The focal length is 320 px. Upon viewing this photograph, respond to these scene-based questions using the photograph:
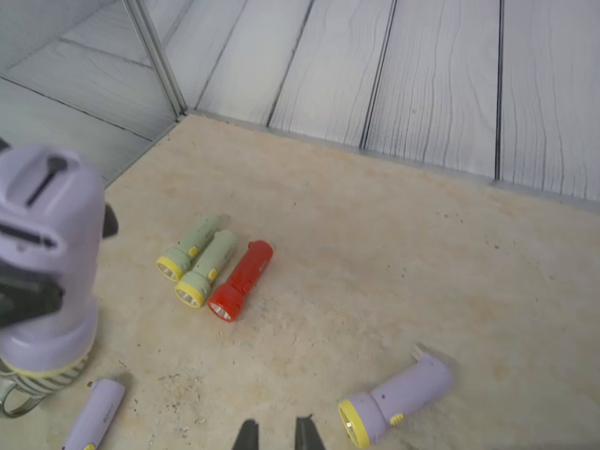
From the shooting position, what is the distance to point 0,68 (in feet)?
1.702

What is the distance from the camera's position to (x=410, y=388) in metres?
0.330

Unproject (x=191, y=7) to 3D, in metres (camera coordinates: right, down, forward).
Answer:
(-0.223, -0.409, 0.662)

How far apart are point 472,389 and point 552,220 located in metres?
0.263

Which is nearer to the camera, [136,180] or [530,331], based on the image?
[530,331]

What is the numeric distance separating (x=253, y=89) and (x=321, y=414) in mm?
594

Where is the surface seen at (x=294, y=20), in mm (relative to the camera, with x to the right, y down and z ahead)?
(-12, -327, 575)

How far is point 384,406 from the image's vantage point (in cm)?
31.8

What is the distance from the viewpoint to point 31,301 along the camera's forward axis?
0.107m

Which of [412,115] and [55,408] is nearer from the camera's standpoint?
[55,408]

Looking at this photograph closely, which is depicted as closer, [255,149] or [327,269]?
[327,269]

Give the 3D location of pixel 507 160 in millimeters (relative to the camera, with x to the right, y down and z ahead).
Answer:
(309, -89, 512)

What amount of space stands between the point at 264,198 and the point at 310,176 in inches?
3.61

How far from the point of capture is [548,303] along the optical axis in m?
0.399

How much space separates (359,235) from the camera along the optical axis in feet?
1.642

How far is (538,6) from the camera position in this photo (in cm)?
41.5

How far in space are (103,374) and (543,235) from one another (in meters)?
0.620

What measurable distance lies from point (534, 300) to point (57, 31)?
848 millimetres

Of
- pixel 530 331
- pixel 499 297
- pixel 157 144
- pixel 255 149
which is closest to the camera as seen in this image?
pixel 530 331

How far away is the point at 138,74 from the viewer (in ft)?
2.309

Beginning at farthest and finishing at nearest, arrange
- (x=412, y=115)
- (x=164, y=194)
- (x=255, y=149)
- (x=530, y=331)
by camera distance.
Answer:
(x=255, y=149), (x=164, y=194), (x=412, y=115), (x=530, y=331)

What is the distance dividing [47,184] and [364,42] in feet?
1.771

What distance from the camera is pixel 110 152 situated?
0.705 metres
